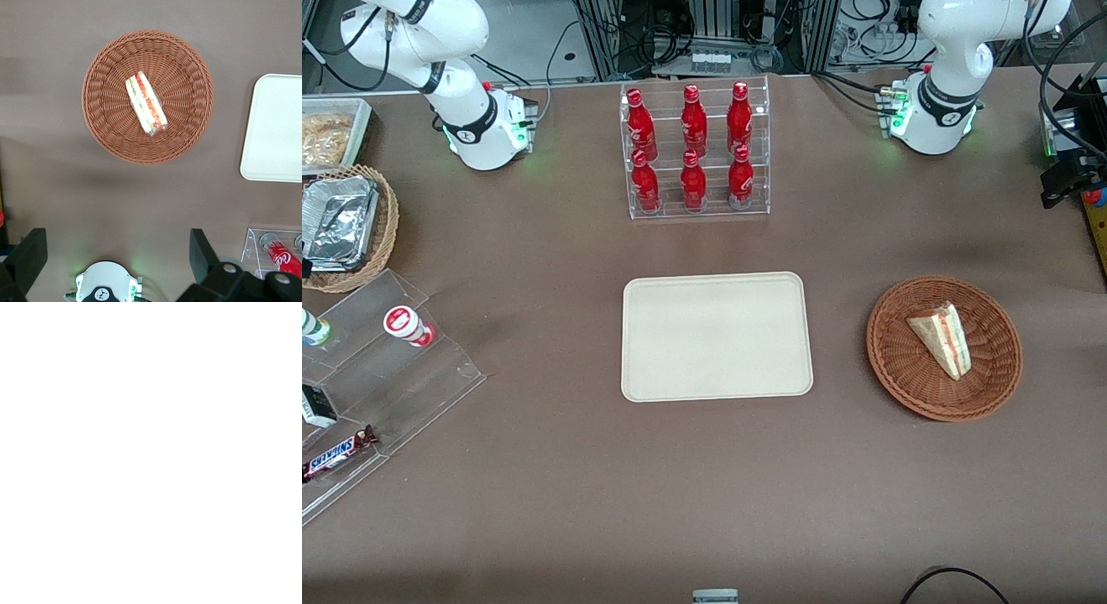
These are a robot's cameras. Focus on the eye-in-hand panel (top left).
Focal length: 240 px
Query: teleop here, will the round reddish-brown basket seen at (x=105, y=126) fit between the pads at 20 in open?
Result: yes
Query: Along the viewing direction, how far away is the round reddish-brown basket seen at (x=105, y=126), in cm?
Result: 59.2 cm
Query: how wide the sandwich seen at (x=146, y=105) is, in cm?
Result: 5.4 cm
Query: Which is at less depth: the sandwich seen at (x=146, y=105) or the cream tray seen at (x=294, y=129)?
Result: the sandwich
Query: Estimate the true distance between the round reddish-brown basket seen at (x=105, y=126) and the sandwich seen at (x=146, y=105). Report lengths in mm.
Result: 135 mm
